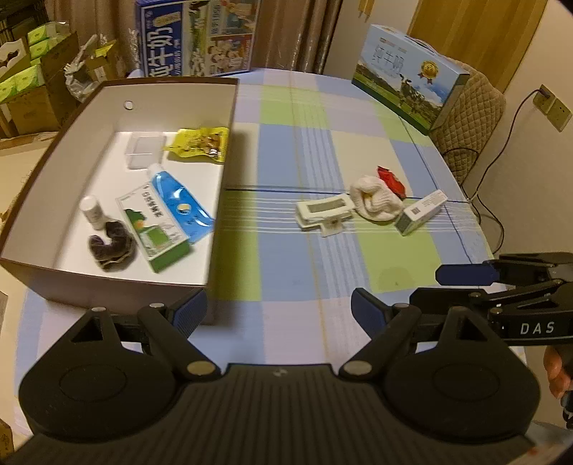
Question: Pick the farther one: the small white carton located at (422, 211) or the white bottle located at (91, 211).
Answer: the small white carton

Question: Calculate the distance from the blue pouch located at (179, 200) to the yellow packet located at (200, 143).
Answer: 12.0 cm

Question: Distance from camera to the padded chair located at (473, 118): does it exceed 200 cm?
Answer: no

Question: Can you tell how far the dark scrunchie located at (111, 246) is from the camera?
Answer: 26.7 cm

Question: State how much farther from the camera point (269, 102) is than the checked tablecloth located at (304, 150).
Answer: 7.6 cm

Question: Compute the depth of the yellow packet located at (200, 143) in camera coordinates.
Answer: 40.9 cm

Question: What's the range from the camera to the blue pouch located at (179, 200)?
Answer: 34.5 cm

